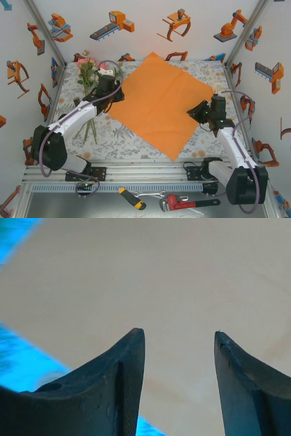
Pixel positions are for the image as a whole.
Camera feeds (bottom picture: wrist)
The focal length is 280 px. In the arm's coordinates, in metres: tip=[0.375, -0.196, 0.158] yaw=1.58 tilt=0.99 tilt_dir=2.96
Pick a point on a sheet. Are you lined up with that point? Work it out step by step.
Sheet: pixel (236, 236)
Spot straight below the gripper: (178, 335)
Error right in the picture ≈ 0.107 m
Error up in the picture ≈ 0.108 m
Picture right, in the arm's axes = (cos(yaw), sin(yaw)) = (cos(1.58), sin(1.58)) = (-0.009, 1.000)
Picture up, in the arm's axes = (-sin(yaw), cos(yaw)) = (-1.000, -0.009)
Move = error right * picture right + error up * picture up = 0.107 * (-0.009, 1.000) + 0.108 * (-1.000, -0.009) = (-0.109, 0.106) m
Target = tip + move = (0.375, -0.196) + (-0.109, 0.106) = (0.266, -0.090) m
Distance to move = sqrt((-0.109)^2 + 0.106^2) = 0.152 m
Lined up (within 0.02 m)? 0.152 >= 0.02, so no
